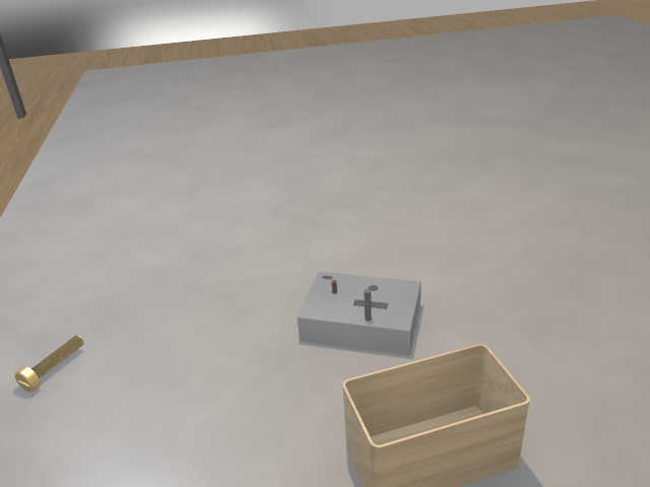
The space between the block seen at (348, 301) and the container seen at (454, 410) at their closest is 61 mm.
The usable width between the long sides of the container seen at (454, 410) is 51 mm.
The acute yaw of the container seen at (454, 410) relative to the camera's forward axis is 75 degrees.
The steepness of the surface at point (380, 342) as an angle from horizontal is 90 degrees.
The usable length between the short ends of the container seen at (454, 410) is 93 mm.
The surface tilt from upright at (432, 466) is 0 degrees.
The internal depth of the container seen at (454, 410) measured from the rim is 54 mm.
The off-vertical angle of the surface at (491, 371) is 0 degrees.
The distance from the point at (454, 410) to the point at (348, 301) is 120 mm.
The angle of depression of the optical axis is 31 degrees.
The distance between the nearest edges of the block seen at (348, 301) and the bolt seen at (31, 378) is 171 mm.
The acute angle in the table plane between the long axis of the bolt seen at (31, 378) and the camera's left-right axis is 61 degrees.
